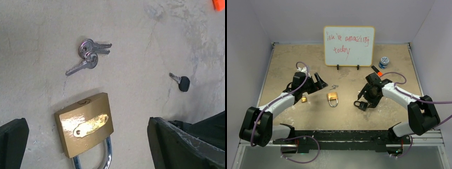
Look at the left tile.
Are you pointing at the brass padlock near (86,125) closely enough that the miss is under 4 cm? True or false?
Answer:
false
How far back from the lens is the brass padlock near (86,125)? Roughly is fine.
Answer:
approx. 24 cm
